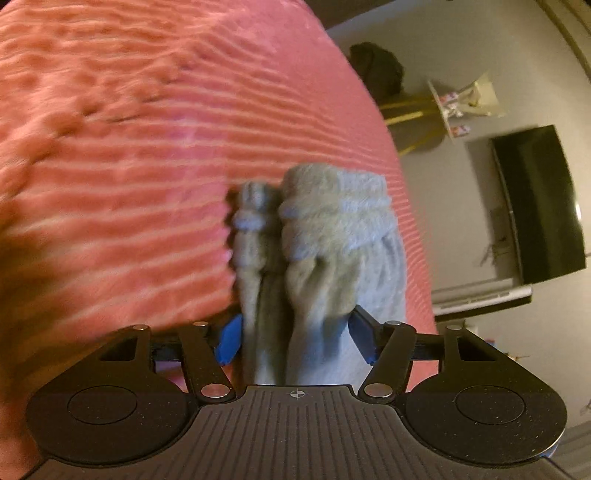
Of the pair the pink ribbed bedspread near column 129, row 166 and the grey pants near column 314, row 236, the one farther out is the grey pants.
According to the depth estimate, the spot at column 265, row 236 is 14.8 cm from the camera.
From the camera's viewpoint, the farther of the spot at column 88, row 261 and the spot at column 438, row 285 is the spot at column 438, row 285.
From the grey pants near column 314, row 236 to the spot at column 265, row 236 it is 2.8 cm.
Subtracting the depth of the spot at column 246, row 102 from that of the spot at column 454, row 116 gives 122.8 cm.
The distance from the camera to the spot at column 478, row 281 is 159.6 cm.
